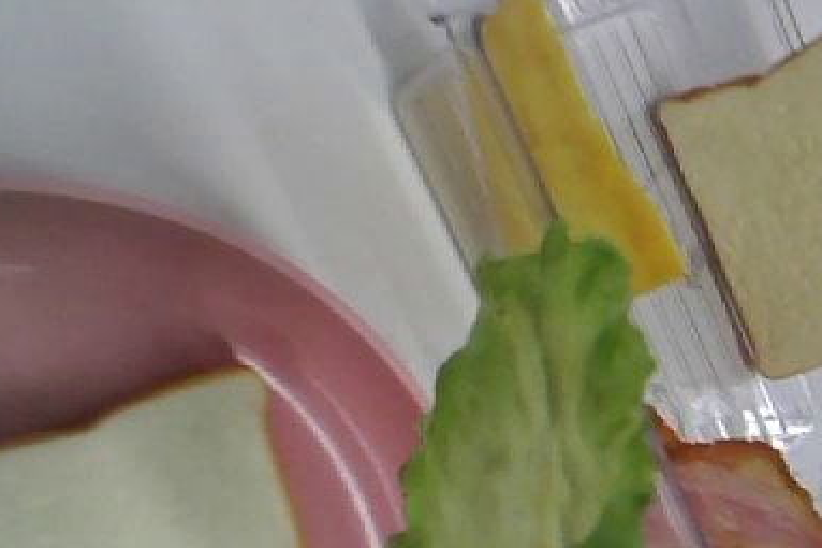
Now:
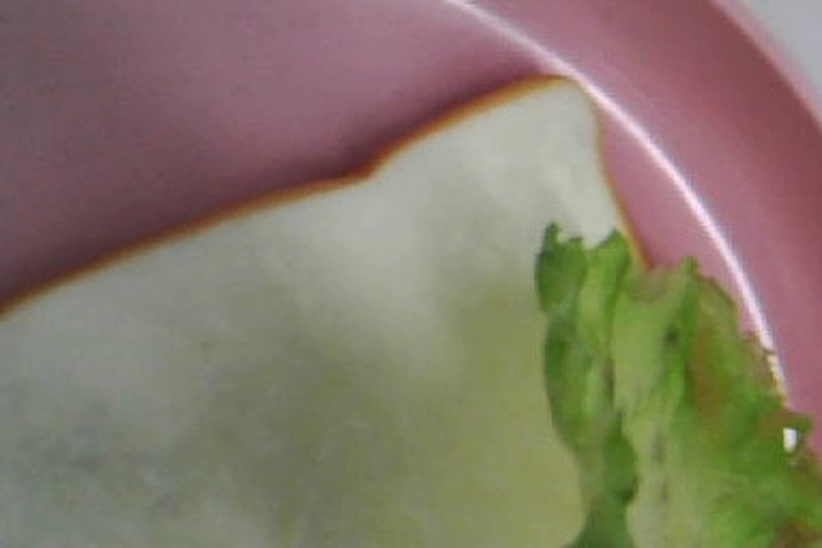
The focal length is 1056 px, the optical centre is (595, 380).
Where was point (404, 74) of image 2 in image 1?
[130, 356]
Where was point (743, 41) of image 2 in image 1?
[368, 354]
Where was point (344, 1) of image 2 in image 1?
[91, 309]
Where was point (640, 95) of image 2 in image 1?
[301, 379]
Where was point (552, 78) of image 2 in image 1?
[234, 367]
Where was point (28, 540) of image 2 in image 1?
out of view
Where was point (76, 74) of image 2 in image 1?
out of view
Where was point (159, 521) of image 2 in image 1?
out of view
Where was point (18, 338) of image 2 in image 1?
out of view
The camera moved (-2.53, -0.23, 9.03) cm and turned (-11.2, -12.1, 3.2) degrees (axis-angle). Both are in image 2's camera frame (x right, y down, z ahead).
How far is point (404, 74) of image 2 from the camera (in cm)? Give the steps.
In image 1: (130, 356)
Lens distortion: small
With the camera's turn undone = (130, 356) rotated by (11.2, 12.1, -3.2) degrees = (365, 173)
Parallax in y = 173 - 74 = 99 px
Pixels from centre = 173 - 380 = -207 px
Depth = (focal length * move down - pixels from centre * move ahead) / parallax = (1056 * (-0.23) - (-207) * 9.03) / 99 = (-242.88 - (-1869.21)) / 99 = 1626.33 / 99 = 16.4 cm
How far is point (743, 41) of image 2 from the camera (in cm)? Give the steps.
In image 1: (368, 354)
Lens distortion: small
With the camera's turn undone = (368, 354) rotated by (11.2, 12.1, -3.2) degrees = (586, 153)
Parallax in x = 586 - 743 = -157 px
Pixels from centre = 586 - 595 = -9 px
Depth = (focal length * move right - pixels from centre * move ahead) / parallax = (1056 * (-2.53) - (-9) * 9.03) / (-157) = (-2671.68 - (-81.27)) / (-157) = -2590.41 / (-157) = 16.5 cm
